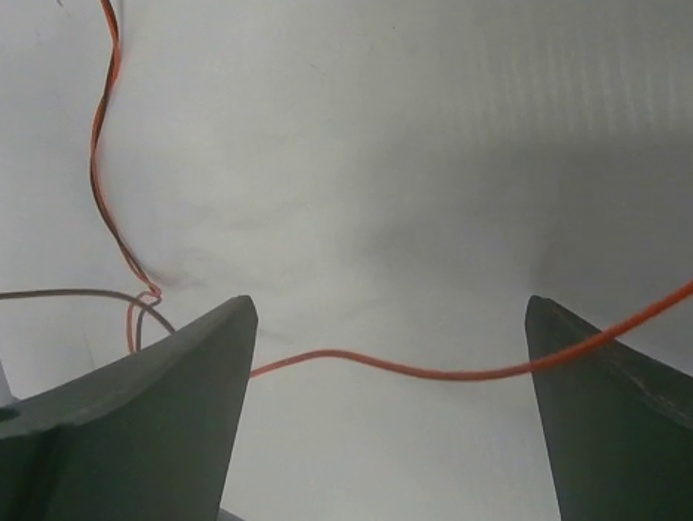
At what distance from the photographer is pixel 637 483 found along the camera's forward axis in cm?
8.0

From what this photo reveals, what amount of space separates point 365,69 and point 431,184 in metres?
0.04

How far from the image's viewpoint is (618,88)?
132 mm

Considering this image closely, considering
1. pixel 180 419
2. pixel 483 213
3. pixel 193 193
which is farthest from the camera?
pixel 193 193

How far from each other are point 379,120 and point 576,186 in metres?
0.07

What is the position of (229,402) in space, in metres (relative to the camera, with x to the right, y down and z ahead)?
(-0.025, 0.031, 0.128)

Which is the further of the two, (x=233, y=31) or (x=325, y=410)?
(x=325, y=410)

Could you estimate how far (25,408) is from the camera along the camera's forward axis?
0.08 metres

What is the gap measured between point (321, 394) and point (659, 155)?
158mm

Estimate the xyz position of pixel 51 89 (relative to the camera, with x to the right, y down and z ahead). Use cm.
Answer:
(-16.2, -9.4, 32.7)

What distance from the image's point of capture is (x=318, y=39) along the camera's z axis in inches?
7.52

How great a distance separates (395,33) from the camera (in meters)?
0.17

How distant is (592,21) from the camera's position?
5.19 inches

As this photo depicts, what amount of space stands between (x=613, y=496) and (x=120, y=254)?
0.938 ft

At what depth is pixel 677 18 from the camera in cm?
12.0

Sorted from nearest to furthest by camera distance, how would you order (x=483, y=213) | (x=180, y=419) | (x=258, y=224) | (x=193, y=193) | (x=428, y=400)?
1. (x=180, y=419)
2. (x=483, y=213)
3. (x=428, y=400)
4. (x=258, y=224)
5. (x=193, y=193)

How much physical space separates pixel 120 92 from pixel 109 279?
11.0 cm

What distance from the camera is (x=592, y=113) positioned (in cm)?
13.8

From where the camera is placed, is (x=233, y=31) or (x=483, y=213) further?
(x=233, y=31)

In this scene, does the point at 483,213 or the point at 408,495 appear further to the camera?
the point at 408,495

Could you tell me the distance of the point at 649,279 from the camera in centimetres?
13.9

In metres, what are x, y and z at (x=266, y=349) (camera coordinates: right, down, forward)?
(-0.034, 0.038, 0.255)

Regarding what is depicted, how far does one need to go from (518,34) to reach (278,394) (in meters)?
0.18
